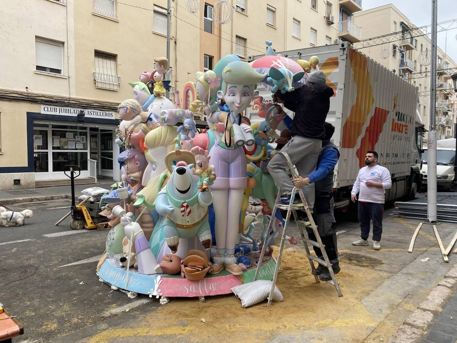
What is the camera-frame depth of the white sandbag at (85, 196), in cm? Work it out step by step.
Edge pixels: (78, 199), (96, 198)
True span across the line of sight ≈ 37.9 cm
Span in pixels = √((96 - 78)² + (199 - 198)²) = 18 px
Focal length ≈ 350 px
Depth = focal length · true span / span in pixels = 350 · 37.9 / 18 = 736.9 cm
